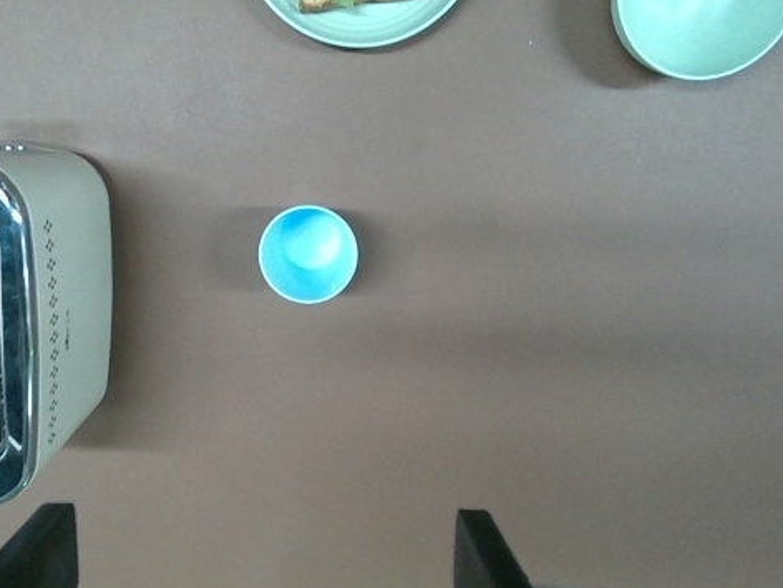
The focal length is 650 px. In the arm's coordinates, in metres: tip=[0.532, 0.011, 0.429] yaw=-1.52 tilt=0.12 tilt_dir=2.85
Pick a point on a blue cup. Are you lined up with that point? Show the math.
Blue cup: pixel (307, 248)
Going straight down, the gripper lands at: (313, 280)
Gap right in the picture ≈ -0.006 m
Gap up in the picture ≈ 0.026 m
Picture right, in the arm's axes = (cos(yaw), sin(yaw)) = (cos(-1.52), sin(-1.52)) = (0.051, -0.999)
Picture up, in the arm's axes = (-sin(yaw), cos(yaw)) = (0.999, 0.051)
Move = gap right × picture right + gap up × picture up = -0.006 × (0.051, -0.999) + 0.026 × (0.999, 0.051) = (0.026, 0.007) m
New position = tip + move = (0.532, 0.011) + (0.026, 0.007) = (0.558, 0.018) m
Length of the move = √(0.026² + 0.007²) = 0.027 m
Lined up (within 0.02 m)? 0.027 ≥ 0.02, so no
